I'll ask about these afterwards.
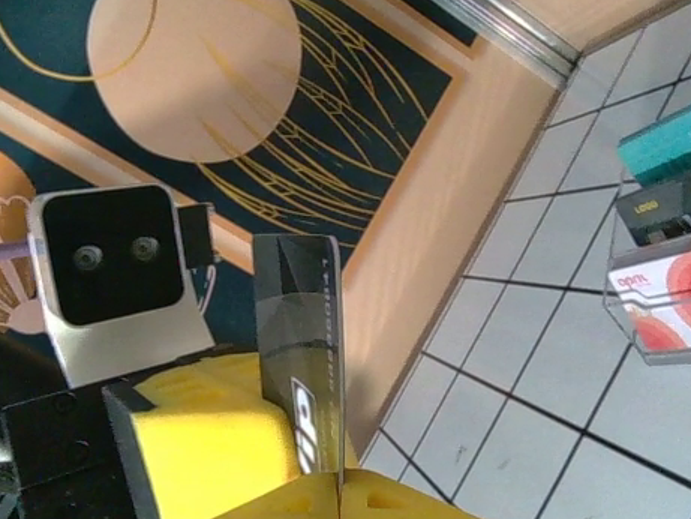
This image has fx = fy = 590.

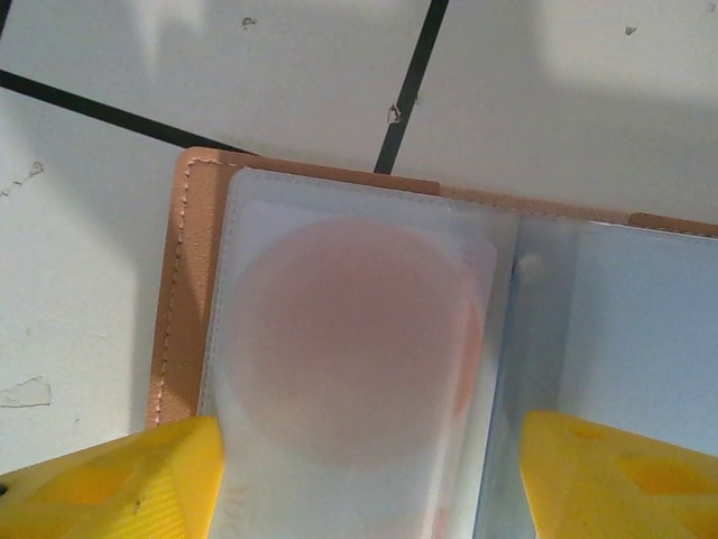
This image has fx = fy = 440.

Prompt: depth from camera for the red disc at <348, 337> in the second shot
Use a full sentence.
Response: The camera is separated from the red disc at <348, 337> in the second shot by 95 millimetres.

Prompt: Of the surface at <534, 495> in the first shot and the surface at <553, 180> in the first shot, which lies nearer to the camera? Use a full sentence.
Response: Between the surface at <534, 495> in the first shot and the surface at <553, 180> in the first shot, the one more in the foreground is the surface at <534, 495> in the first shot.

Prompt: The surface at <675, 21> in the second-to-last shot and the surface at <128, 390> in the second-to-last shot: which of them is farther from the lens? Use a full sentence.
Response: In terms of distance to the camera, between the surface at <675, 21> in the second-to-last shot and the surface at <128, 390> in the second-to-last shot the larger belongs to the surface at <675, 21> in the second-to-last shot.

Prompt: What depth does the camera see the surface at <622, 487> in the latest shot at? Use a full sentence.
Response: The distance from the camera to the surface at <622, 487> in the latest shot is 60 millimetres.

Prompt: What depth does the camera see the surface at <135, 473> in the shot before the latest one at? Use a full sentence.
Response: The camera is separated from the surface at <135, 473> in the shot before the latest one by 138 millimetres.

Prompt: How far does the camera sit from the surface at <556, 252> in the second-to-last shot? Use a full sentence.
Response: The camera sees the surface at <556, 252> in the second-to-last shot at a depth of 539 millimetres.

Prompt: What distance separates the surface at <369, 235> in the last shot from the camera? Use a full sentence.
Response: The depth of the surface at <369, 235> in the last shot is 95 millimetres.

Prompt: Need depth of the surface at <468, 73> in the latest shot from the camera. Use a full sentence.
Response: The depth of the surface at <468, 73> in the latest shot is 103 millimetres.

